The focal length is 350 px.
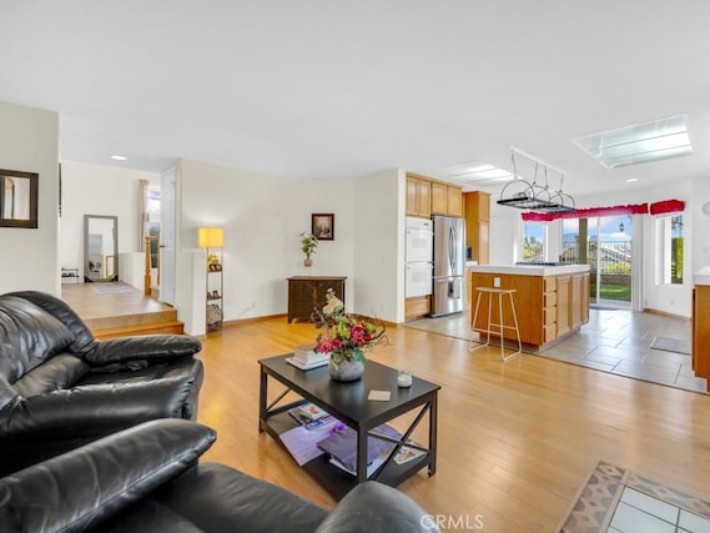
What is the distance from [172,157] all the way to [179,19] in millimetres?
3212

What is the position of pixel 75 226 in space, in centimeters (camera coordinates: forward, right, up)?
(822, -639, 92)

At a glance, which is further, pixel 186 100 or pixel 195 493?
pixel 186 100

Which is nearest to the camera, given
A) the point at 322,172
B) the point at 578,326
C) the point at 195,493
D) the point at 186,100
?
the point at 195,493

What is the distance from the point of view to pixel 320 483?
173cm

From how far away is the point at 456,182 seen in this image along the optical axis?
6.21 meters

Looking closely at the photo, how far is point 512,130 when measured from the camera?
351 cm

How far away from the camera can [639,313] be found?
6.21 meters

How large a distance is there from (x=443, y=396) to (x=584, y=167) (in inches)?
167

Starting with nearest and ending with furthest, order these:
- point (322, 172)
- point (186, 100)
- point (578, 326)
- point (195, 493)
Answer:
point (195, 493)
point (186, 100)
point (578, 326)
point (322, 172)

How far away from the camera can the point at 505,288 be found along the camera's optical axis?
13.6ft

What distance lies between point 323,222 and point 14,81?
12.9 feet

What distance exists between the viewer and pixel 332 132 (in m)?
3.74

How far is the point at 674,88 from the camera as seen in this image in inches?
100

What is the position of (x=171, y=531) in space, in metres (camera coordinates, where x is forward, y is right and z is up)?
(0.88, -0.45, -0.66)

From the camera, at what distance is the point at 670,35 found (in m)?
1.95

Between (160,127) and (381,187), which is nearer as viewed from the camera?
(160,127)

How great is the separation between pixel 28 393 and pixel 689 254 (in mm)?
8247

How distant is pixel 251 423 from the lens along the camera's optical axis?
7.71 feet

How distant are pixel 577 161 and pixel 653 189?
321 centimetres

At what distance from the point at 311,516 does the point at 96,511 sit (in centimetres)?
52

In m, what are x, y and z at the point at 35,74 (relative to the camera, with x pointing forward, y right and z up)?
(2.66, -2.36, 1.42)

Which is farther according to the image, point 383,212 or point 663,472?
point 383,212
